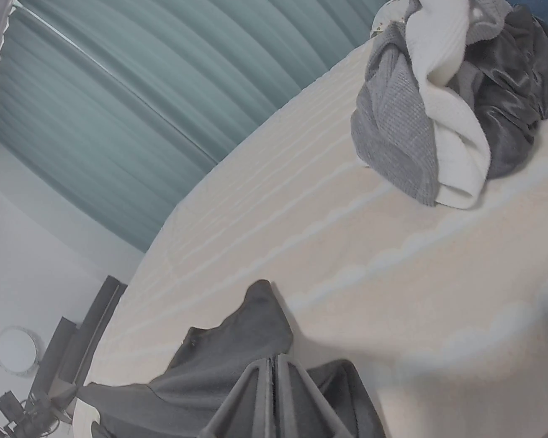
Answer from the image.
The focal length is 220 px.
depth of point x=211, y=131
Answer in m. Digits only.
1.454
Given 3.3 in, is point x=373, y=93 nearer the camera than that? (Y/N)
N
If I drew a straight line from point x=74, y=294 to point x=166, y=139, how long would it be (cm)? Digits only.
191.0
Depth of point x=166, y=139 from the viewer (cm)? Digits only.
148.6
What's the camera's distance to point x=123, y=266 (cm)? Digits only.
211.8
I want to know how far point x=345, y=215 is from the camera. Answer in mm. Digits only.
215
